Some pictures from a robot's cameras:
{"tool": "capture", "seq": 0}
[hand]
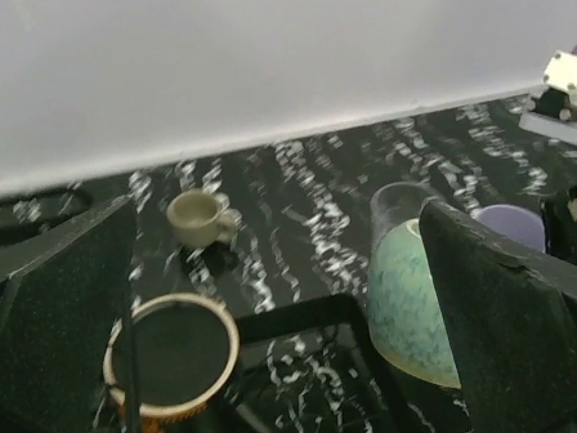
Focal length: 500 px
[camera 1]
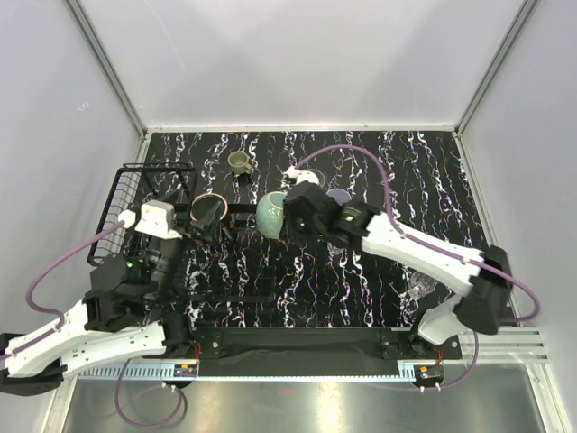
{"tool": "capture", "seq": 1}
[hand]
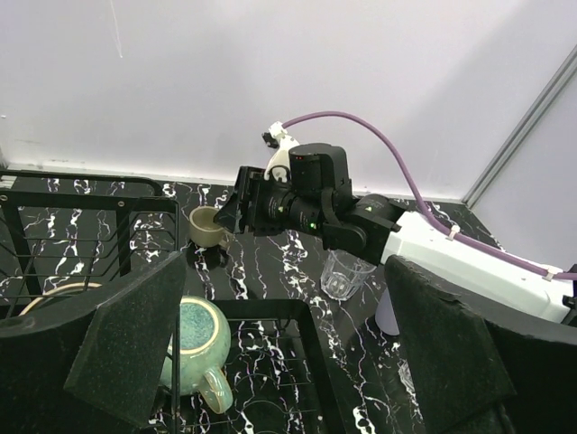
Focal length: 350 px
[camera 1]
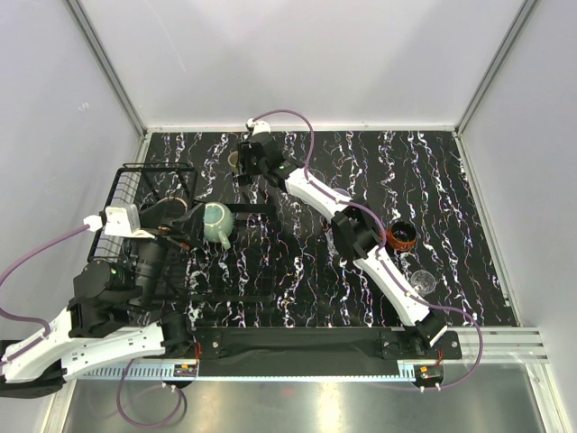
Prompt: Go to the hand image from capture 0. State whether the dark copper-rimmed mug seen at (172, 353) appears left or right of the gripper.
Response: left

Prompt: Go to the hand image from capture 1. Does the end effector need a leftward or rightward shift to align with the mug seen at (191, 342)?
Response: left

